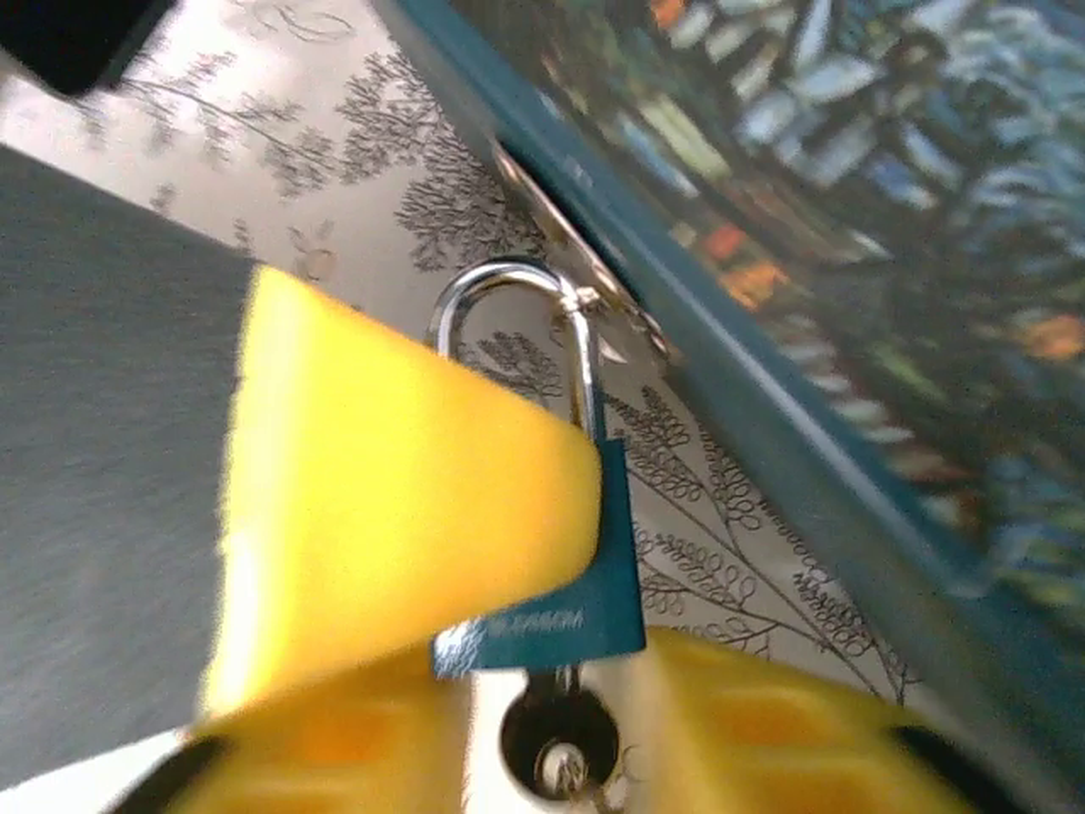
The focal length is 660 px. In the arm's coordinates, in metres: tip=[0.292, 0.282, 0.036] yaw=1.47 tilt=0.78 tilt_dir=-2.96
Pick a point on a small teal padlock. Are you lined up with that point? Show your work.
Small teal padlock: at (578, 631)
Where the gripper would land if it went straight down: (555, 658)
Gap right in the picture ≈ 0.010 m
Gap up in the picture ≈ 0.004 m
Picture right, in the arm's axes = (cos(yaw), sin(yaw)) = (cos(1.47), sin(1.47)) = (0.101, 0.995)
Picture up, in the arm's axes = (-sin(yaw), cos(yaw)) = (-0.995, 0.101)
Move = gap right × picture right + gap up × picture up = 0.010 × (0.101, 0.995) + 0.004 × (-0.995, 0.101) = (-0.003, 0.010) m
Target = tip + move = (0.292, 0.282) + (-0.003, 0.010) = (0.289, 0.292) m
Length of the move = √((-0.003)² + 0.010²) = 0.010 m
Lined up (within 0.02 m)? 0.010 < 0.02, so yes
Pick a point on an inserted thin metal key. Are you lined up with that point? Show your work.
Inserted thin metal key: at (555, 747)
Where the gripper would land if it went straight down: (555, 658)
Gap right in the picture ≈ 0.005 m
Gap up in the picture ≈ -0.009 m
Picture right, in the arm's axes = (cos(yaw), sin(yaw)) = (cos(1.47), sin(1.47)) = (0.101, 0.995)
Picture up, in the arm's axes = (-sin(yaw), cos(yaw)) = (-0.995, 0.101)
Move = gap right × picture right + gap up × picture up = 0.005 × (0.101, 0.995) + (-0.009) × (-0.995, 0.101) = (0.009, 0.004) m
Target = tip + move = (0.292, 0.282) + (0.009, 0.004) = (0.301, 0.286) m
Length of the move = √(0.009² + 0.004²) = 0.010 m
Lined up (within 0.02 m)? 0.010 < 0.02, so yes
